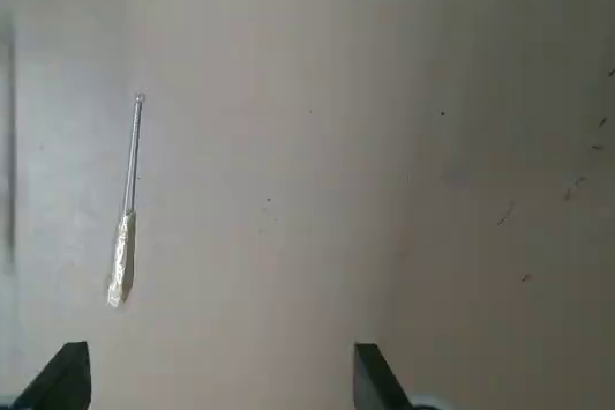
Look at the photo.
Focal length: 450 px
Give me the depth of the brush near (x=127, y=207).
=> around 0.40 m
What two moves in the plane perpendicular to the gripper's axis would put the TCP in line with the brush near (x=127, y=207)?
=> left by 0.10 m, up by 0.01 m
